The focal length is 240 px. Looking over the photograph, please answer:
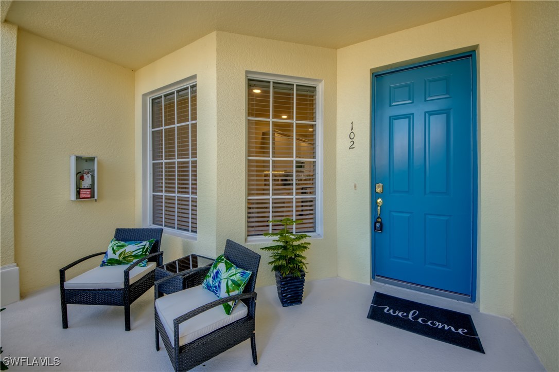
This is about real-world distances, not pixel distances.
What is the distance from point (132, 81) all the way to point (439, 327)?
4.60 metres

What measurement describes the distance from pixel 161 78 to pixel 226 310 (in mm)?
2980

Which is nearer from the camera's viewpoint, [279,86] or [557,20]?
[557,20]

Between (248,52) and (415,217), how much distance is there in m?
2.60

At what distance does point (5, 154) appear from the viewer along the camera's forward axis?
243cm

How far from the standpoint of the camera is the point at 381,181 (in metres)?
2.84

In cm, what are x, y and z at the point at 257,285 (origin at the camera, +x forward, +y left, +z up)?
(279, 26, -115)

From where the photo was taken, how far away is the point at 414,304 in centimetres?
242

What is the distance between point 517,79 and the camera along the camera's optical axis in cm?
209

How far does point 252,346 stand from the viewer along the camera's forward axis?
1694 millimetres

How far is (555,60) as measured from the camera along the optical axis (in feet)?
5.18

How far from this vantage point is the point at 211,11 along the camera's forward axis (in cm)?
229

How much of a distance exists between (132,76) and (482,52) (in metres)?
4.17

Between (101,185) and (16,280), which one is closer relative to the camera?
(16,280)

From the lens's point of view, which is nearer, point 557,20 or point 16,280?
point 557,20

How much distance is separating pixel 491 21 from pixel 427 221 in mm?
1956

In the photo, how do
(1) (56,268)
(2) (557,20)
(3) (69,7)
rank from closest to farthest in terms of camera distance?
(2) (557,20)
(3) (69,7)
(1) (56,268)

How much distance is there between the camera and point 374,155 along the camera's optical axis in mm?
2869

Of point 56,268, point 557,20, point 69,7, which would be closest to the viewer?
point 557,20

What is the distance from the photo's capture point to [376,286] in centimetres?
282

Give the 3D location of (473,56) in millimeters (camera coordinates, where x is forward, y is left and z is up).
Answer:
(2385, -1901, 1275)

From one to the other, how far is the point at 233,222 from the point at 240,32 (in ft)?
6.83

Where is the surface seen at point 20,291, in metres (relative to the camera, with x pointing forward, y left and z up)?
(2.59, 2.75, -1.12)
